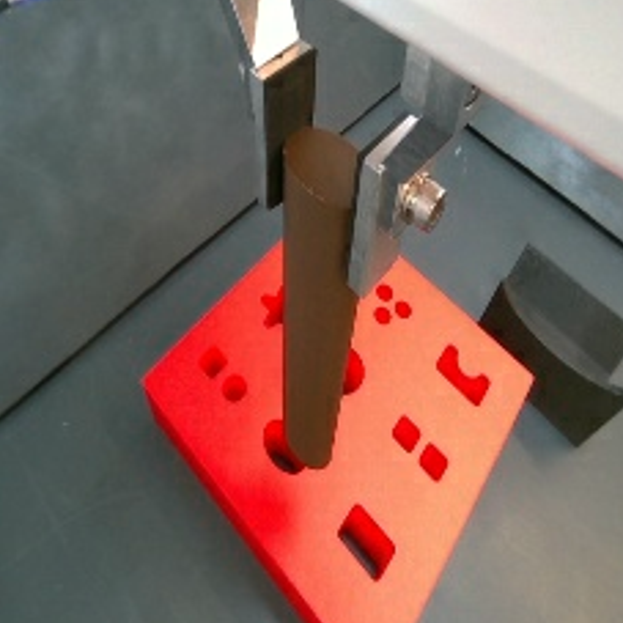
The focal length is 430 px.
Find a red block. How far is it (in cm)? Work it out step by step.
Location: (360, 544)
Endpoints: (248, 538), (468, 319)
Apparent span = sqrt((468 - 248)**2 + (538 - 319)**2) = 310 px
Actual span ~ 23.1 cm
Depth = focal length * actual span / apparent span = 430 * 23.1 / 310 = 32.0 cm
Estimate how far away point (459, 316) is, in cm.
38.1
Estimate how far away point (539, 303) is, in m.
0.448
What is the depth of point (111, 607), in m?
0.304
